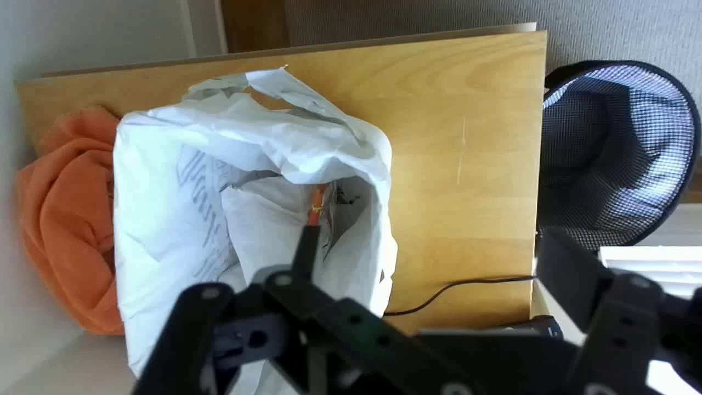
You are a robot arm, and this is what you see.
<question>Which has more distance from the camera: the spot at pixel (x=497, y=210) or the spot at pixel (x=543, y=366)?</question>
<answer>spot at pixel (x=497, y=210)</answer>
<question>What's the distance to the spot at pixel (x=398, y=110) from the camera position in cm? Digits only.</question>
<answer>53.6</answer>
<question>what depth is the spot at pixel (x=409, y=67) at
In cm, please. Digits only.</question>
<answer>51.7</answer>
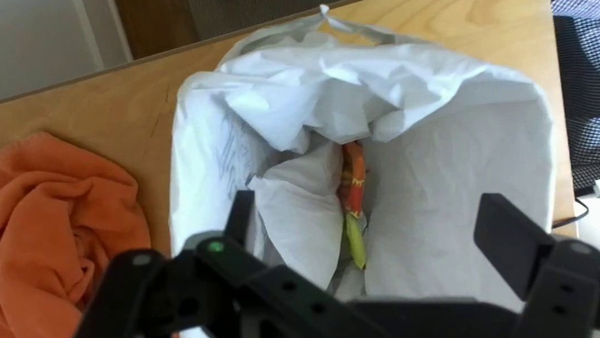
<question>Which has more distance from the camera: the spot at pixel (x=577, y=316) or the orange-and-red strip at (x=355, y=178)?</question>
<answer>orange-and-red strip at (x=355, y=178)</answer>
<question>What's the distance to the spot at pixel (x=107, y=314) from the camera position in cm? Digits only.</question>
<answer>8.7</answer>
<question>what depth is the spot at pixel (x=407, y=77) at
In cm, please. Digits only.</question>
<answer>20.6</answer>
